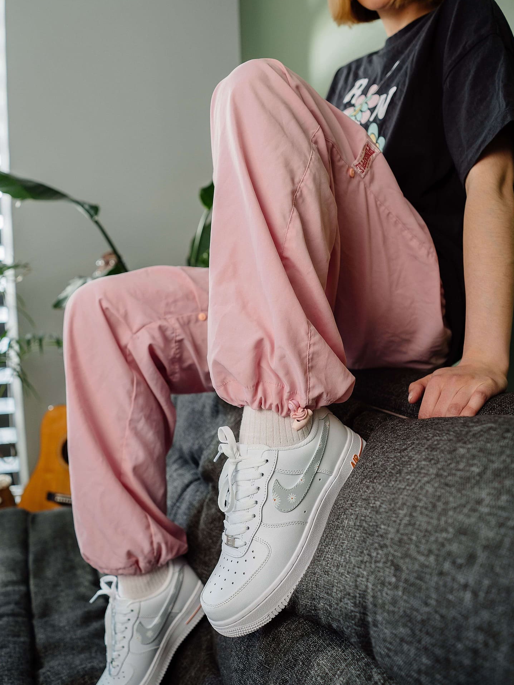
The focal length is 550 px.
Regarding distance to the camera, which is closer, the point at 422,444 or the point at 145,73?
the point at 422,444

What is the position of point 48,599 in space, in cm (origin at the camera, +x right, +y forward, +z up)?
(-38, 102, -47)

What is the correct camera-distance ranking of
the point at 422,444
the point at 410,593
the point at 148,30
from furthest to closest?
the point at 148,30 → the point at 422,444 → the point at 410,593

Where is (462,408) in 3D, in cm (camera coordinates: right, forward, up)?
(21, 58, -7)

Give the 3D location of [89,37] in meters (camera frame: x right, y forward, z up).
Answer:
(-0.74, 2.45, 1.35)

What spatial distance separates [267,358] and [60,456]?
1836mm

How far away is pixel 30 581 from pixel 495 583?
1.02 meters

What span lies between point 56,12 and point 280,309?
2.51 metres

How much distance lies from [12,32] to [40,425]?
1712 millimetres

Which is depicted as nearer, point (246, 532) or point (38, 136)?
point (246, 532)

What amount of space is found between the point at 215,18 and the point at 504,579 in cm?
289

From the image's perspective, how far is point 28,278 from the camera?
7.98ft

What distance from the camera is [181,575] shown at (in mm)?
776

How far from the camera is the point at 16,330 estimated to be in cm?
244

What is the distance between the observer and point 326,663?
0.47 m

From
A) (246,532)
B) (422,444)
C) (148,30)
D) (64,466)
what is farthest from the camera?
(148,30)

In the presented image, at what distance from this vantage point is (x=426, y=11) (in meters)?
1.09

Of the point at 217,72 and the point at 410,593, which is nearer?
the point at 410,593

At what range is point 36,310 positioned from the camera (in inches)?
96.4

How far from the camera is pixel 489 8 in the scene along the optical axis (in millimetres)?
831

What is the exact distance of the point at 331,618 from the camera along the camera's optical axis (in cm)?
47

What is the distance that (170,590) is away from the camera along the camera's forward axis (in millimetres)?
756

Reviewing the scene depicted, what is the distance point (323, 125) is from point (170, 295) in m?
0.33
